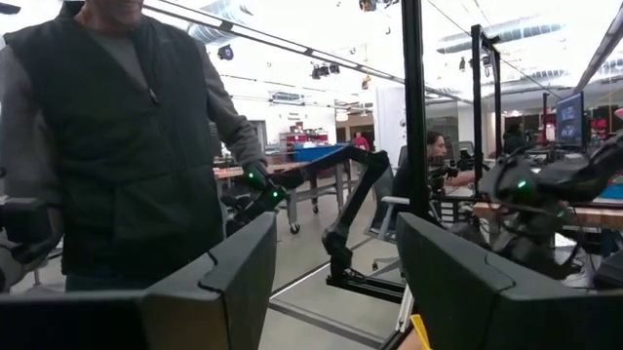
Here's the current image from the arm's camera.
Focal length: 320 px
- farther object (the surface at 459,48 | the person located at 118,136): the surface at 459,48
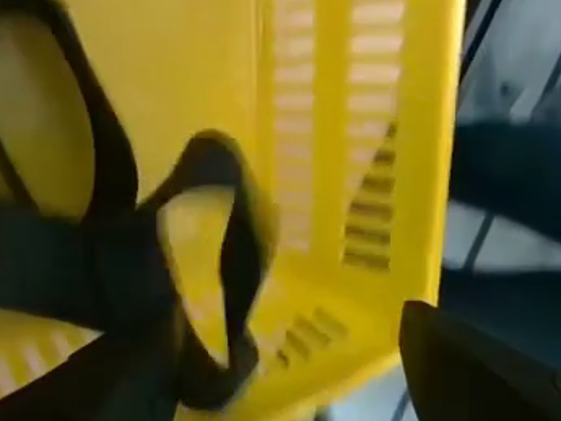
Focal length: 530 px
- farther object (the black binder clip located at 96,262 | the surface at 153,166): the surface at 153,166
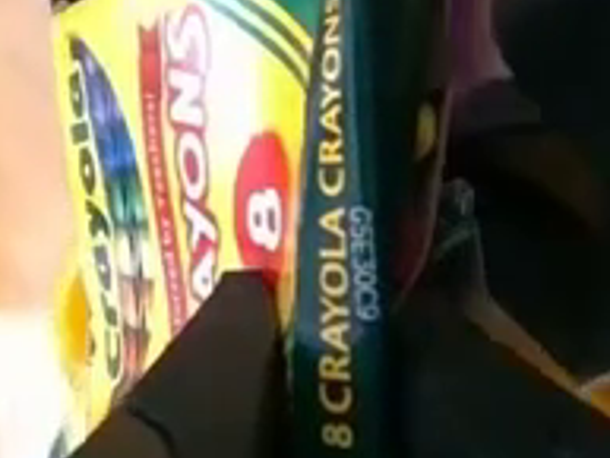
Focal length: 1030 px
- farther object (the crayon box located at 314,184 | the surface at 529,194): the surface at 529,194
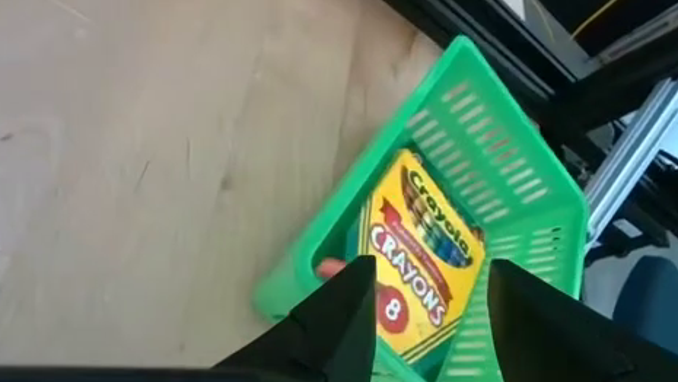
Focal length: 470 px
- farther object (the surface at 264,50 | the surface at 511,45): the surface at 511,45
